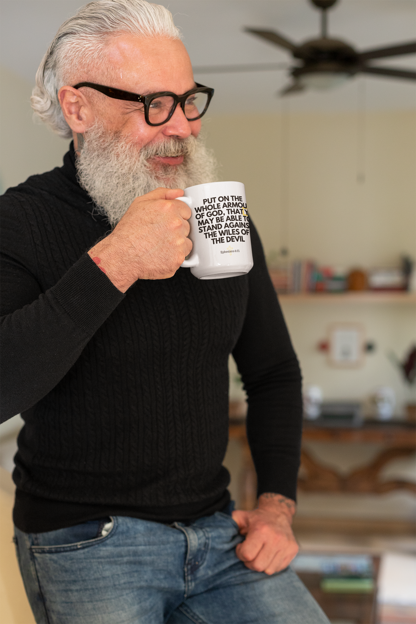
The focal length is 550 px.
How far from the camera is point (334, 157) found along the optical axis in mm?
3689

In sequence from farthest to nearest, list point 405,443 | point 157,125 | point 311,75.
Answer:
point 405,443 > point 311,75 > point 157,125

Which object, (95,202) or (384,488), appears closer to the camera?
(95,202)

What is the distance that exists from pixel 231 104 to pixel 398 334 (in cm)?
187

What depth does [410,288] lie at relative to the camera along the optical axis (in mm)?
3533

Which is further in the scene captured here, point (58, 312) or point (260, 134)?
point (260, 134)

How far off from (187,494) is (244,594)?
0.16 m

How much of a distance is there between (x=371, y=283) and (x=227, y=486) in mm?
2947

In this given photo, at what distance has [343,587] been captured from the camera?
2.24 metres

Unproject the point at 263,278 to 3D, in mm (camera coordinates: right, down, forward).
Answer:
(90, -56, 906)

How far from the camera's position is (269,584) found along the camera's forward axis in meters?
0.78

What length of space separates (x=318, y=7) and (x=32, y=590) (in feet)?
6.93

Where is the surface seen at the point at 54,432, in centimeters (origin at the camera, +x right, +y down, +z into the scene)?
(-20, 16, 73)

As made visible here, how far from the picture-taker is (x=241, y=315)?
0.84m

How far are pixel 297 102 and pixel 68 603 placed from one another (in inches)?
132

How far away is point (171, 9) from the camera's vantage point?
887 mm

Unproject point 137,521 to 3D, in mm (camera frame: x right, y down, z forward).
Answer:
(-91, 273, 720)

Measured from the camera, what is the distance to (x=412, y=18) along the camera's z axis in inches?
89.8

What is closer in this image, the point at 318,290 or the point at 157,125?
the point at 157,125

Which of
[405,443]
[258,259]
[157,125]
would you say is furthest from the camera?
[405,443]

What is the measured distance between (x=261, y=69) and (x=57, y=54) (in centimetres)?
204

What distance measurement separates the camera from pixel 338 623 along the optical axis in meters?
2.20

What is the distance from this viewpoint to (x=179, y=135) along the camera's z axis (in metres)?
0.74
